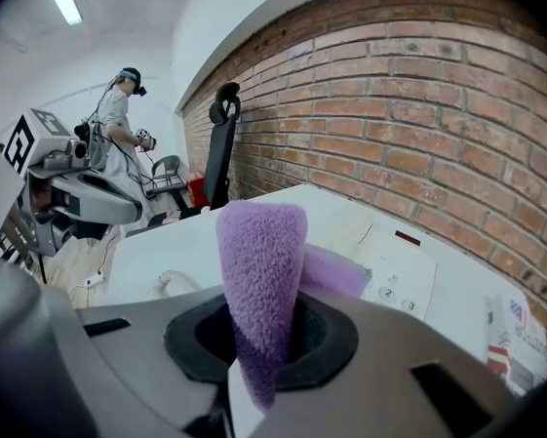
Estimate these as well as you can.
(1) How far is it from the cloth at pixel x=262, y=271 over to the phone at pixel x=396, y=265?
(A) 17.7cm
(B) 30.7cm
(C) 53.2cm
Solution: (A) 17.7cm
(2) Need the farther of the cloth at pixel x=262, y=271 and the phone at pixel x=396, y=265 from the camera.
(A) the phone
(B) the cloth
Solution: (A) the phone
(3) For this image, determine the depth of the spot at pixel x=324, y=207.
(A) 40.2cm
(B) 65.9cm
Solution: (A) 40.2cm
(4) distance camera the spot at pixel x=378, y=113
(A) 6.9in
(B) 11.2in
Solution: (B) 11.2in
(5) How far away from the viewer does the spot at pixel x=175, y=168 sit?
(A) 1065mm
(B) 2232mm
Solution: (B) 2232mm
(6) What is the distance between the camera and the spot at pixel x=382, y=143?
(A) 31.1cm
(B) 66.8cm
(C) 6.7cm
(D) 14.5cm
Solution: (A) 31.1cm
